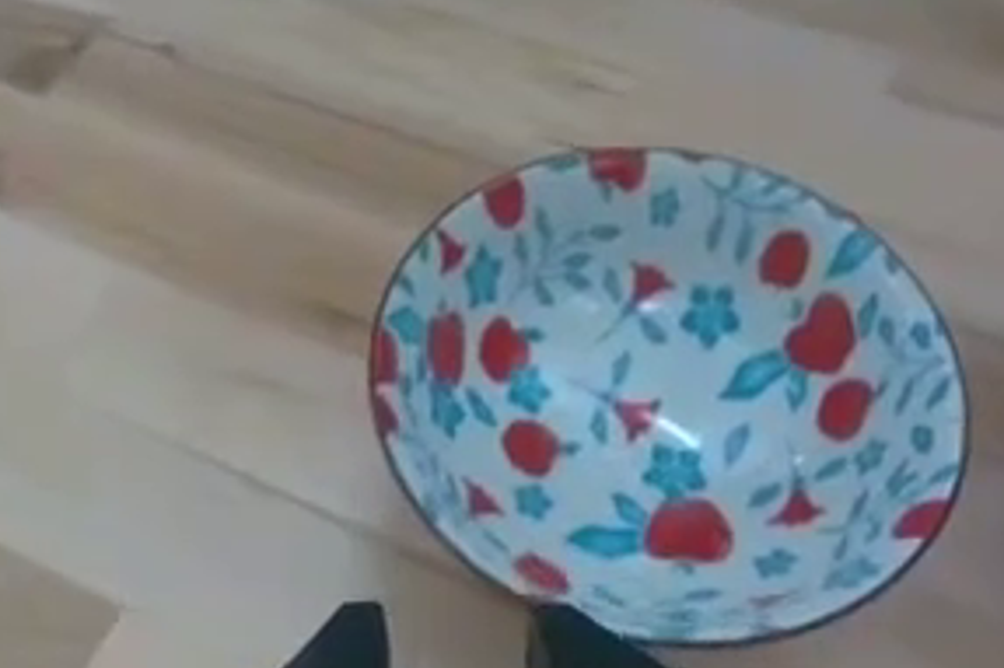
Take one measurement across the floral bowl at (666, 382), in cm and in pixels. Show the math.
Real size ≈ 11.9 cm
Edge pixels: (372, 395), (963, 395)
Size in pixels = 963 - 372 = 591 px
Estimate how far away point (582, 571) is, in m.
0.254
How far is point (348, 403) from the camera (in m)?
0.294
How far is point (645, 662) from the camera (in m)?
0.090
